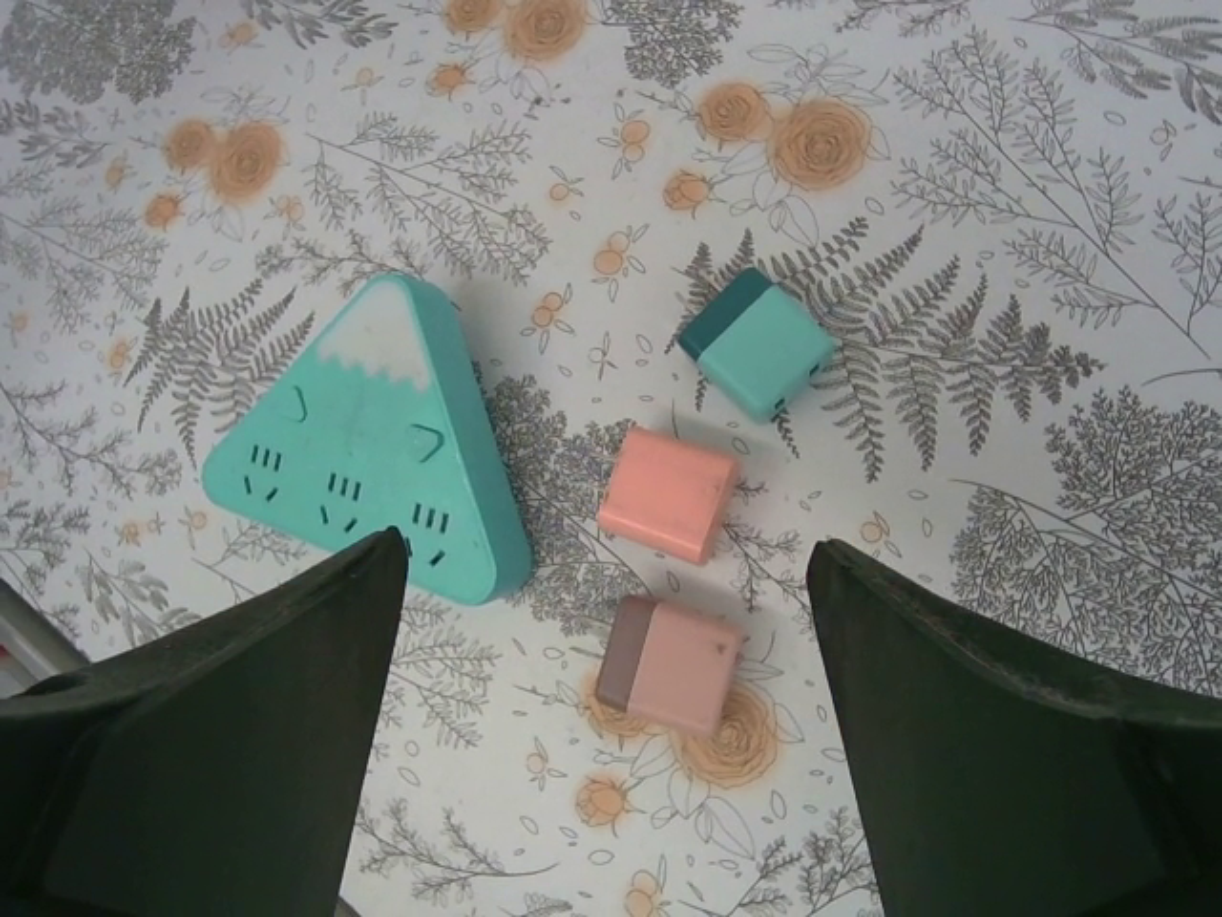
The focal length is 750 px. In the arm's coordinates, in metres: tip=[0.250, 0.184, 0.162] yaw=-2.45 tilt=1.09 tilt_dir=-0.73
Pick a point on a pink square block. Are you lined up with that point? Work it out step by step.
Pink square block: at (669, 491)
Where the gripper would land if lowered straight down: (719, 579)
Gap right in the picture ≈ -0.014 m
Gap up in the picture ≈ 0.031 m
Picture right, in the arm's axes = (cos(yaw), sin(yaw)) = (cos(-2.45), sin(-2.45)) = (-0.770, -0.638)
Picture up, in the arm's axes = (-sin(yaw), cos(yaw)) = (0.638, -0.770)
Move = gap right · picture right + gap up · picture up = -0.014 · (-0.770, -0.638) + 0.031 · (0.638, -0.770) = (0.031, -0.015) m
New position = tip + move = (0.250, 0.184) + (0.031, -0.015) = (0.281, 0.169) m
Length of the move = √(0.031² + (-0.015)²) = 0.034 m
Lined up (within 0.02 m)? 0.034 ≥ 0.02, so no
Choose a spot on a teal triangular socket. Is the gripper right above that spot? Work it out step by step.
Teal triangular socket: at (371, 438)
Where the gripper would land if lowered straight down: (719, 579)
Gap right in the picture ≈ -0.131 m
Gap up in the picture ≈ 0.055 m
Picture right, in the arm's axes = (cos(yaw), sin(yaw)) = (cos(-2.45), sin(-2.45)) = (-0.770, -0.638)
Picture up, in the arm's axes = (-sin(yaw), cos(yaw)) = (0.638, -0.770)
Move = gap right · picture right + gap up · picture up = -0.131 · (-0.770, -0.638) + 0.055 · (0.638, -0.770) = (0.136, 0.041) m
New position = tip + move = (0.250, 0.184) + (0.136, 0.041) = (0.386, 0.225) m
Length of the move = √(0.136² + 0.041²) = 0.142 m
Lined up (within 0.02 m)? 0.142 ≥ 0.02, so no
